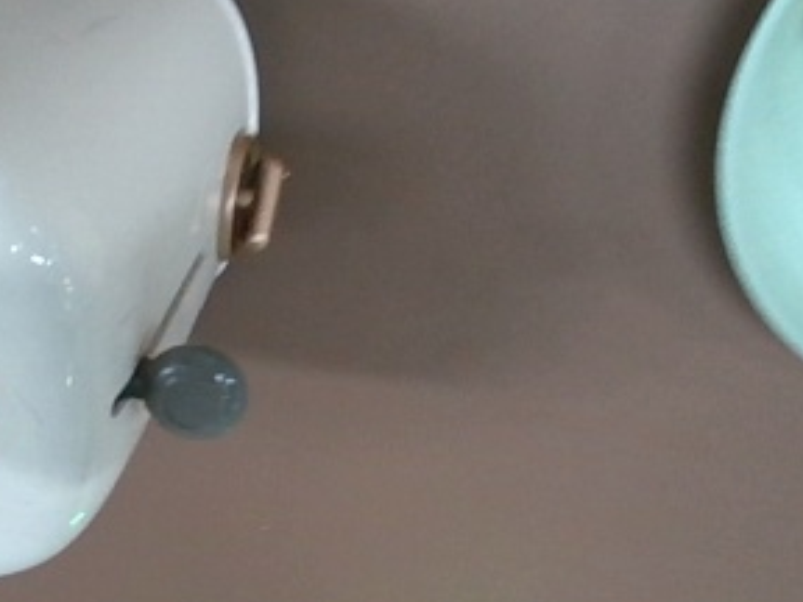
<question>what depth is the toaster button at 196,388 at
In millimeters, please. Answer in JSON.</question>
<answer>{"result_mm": 242}</answer>
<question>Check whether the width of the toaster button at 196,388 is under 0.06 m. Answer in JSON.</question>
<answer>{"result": true}</answer>
